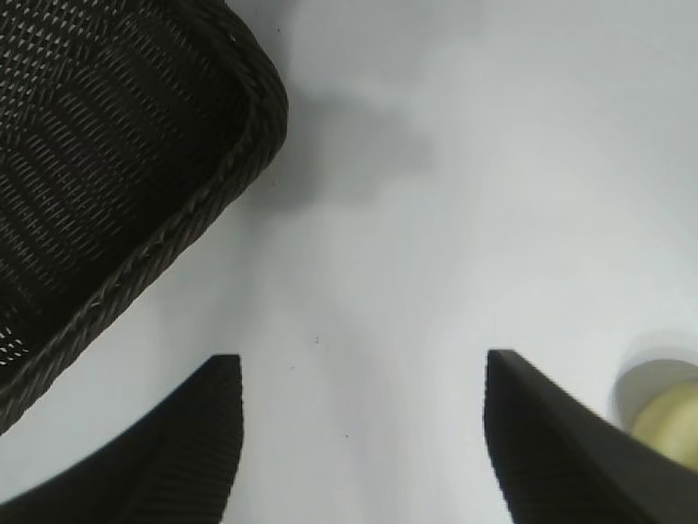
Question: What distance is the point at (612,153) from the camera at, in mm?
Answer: About 290 mm.

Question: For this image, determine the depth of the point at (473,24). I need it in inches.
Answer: About 11.9 in.

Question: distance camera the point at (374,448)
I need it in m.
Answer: About 0.318 m.

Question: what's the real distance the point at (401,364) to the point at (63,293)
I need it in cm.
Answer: About 21.6 cm.

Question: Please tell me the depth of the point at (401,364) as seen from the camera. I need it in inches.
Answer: About 12.3 in.

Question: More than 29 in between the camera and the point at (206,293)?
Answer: No.

